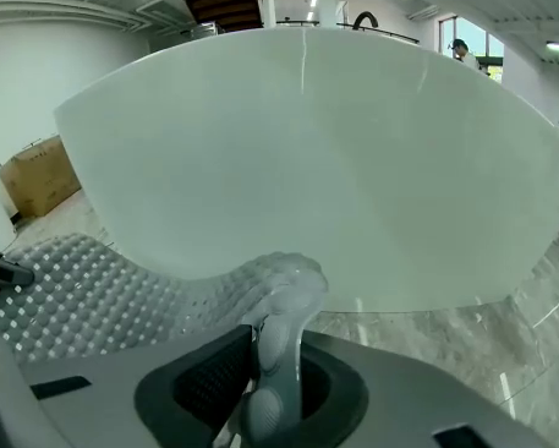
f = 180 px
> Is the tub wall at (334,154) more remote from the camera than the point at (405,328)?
No.
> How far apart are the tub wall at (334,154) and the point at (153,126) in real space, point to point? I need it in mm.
They're about 257mm apart.
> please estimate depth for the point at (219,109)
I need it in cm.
It's 20.4cm away.
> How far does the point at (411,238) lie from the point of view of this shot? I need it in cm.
Somewhere near 30.6cm.
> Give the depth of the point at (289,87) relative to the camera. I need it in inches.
That's 7.4in.
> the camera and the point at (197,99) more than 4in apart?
Yes.
